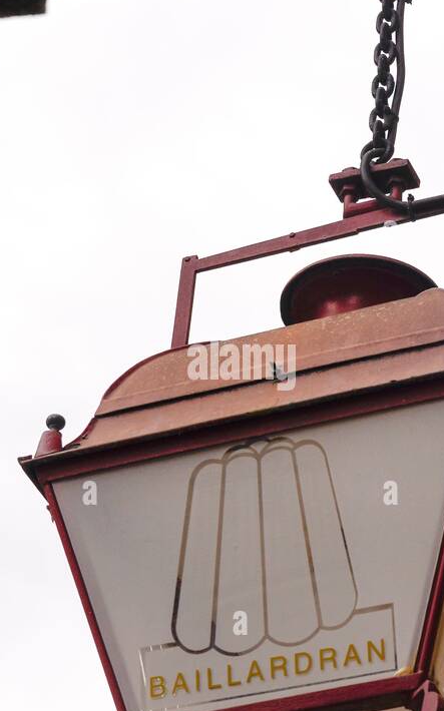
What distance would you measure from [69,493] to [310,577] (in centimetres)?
48

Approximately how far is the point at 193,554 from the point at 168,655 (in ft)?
0.57

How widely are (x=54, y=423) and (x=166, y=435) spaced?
0.81 feet

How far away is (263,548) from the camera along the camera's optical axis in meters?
3.07

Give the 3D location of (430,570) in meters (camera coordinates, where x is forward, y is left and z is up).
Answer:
(2.93, -0.33, -0.34)

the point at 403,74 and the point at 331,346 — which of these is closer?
the point at 331,346

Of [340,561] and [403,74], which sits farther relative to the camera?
[403,74]

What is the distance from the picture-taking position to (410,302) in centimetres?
332

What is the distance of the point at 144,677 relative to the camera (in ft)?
10.1

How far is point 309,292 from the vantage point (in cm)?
365

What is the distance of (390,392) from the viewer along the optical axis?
3.10 m

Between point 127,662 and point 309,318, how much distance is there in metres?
0.86

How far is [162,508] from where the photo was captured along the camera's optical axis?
3.16m

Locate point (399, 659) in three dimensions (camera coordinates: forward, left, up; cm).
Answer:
(288, -28, -47)

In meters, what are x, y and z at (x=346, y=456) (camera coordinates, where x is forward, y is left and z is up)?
(3.09, -0.21, -0.17)

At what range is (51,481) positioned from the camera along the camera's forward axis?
325cm

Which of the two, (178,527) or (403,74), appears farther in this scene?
(403,74)

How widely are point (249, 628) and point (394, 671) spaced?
26 cm

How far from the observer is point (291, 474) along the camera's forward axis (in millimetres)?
3088

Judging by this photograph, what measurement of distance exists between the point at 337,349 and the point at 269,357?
0.12 m

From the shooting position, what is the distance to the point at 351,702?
2.89 meters
